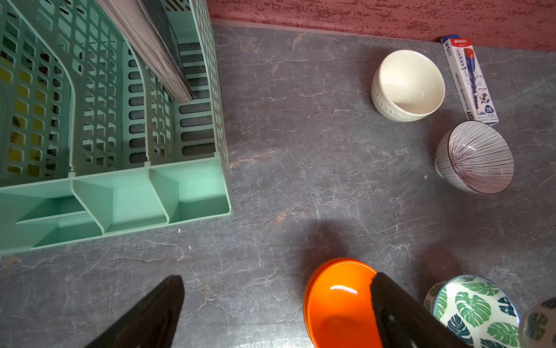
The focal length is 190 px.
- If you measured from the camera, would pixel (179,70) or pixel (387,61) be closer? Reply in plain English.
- That would be pixel (179,70).
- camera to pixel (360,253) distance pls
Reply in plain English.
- Roughly 31.4 cm.
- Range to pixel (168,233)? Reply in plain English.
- Around 29.6 cm.
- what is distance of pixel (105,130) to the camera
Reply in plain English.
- That's 28.1 cm.
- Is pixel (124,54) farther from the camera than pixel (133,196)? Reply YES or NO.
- YES
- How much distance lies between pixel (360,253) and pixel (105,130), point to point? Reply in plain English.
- Approximately 42.4 cm.
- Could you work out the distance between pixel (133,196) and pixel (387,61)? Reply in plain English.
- roughly 44.4 cm
